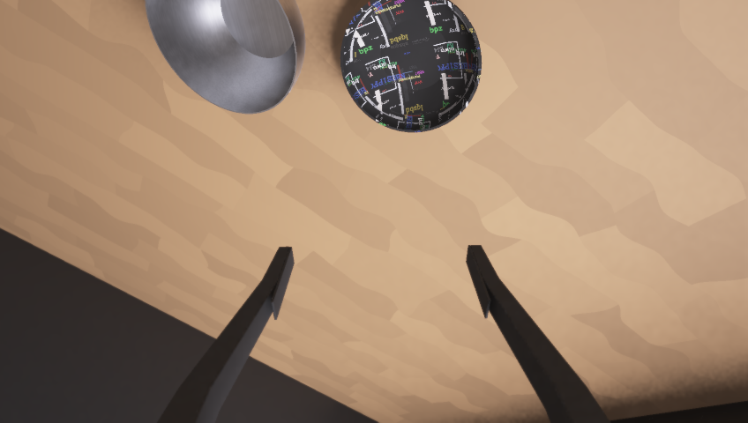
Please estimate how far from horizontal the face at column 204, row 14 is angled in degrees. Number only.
55
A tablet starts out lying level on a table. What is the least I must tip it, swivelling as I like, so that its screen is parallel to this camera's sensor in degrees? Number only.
45
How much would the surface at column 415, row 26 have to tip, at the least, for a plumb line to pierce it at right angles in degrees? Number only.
0
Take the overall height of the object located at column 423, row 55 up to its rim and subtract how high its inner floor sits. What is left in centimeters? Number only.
2.6
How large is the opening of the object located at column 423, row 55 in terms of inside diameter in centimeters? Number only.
10.3
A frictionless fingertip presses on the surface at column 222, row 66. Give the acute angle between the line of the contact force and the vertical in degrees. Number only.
62
